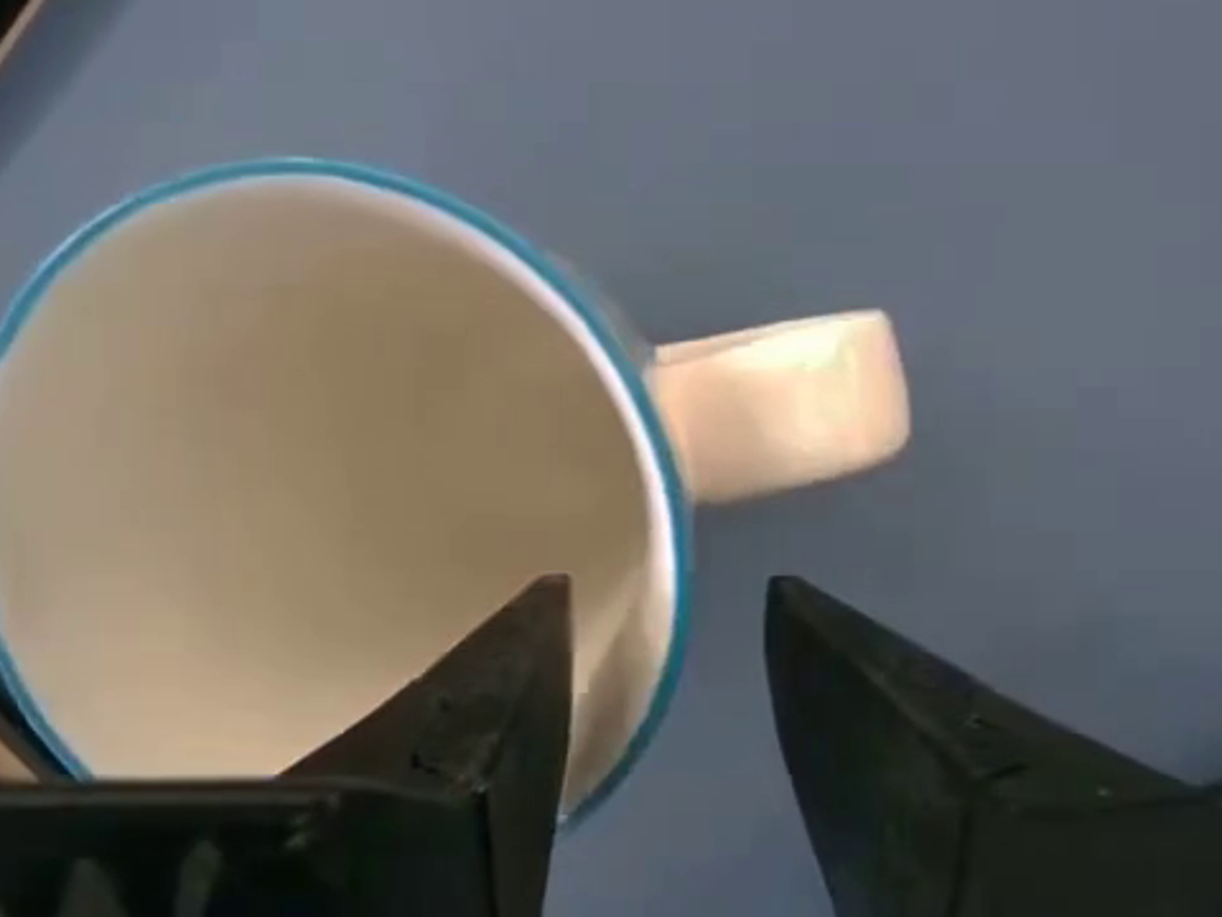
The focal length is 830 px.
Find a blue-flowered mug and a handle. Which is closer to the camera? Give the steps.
Blue-flowered mug: at (189, 513), depth ≈ 13.0 cm
Handle: at (782, 403), depth ≈ 10.2 cm
Comparison: 10.2 < 13.0
Answer: handle
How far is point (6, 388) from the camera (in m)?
0.105
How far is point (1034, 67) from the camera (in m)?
0.166
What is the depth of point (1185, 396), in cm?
17.5
